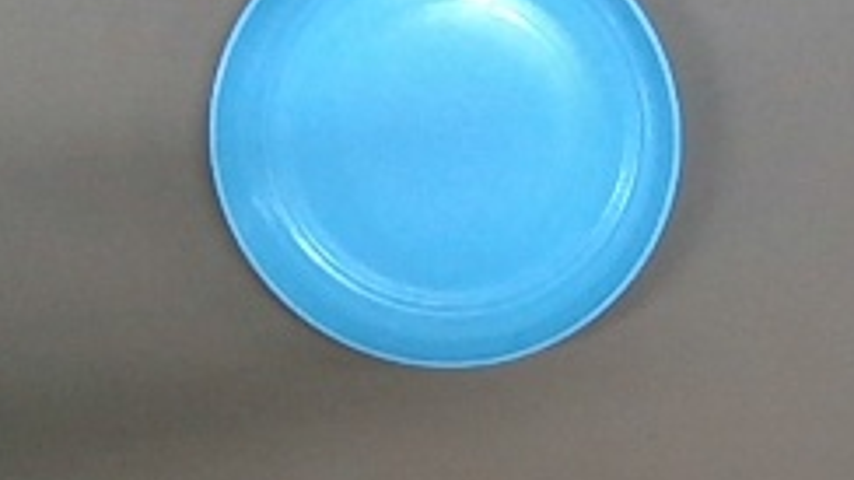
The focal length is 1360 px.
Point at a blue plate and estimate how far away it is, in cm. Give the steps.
Location: (446, 120)
Opposite edges: (211, 134), (680, 134)
Span in pixels = 680 - 211 = 469 px
Physical span: about 19.7 cm
Depth = focal length * physical span / span in pixels = 1360 * 19.7 / 469 = 57.1 cm
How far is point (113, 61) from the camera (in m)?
0.584
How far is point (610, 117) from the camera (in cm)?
58.7
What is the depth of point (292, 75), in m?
0.579
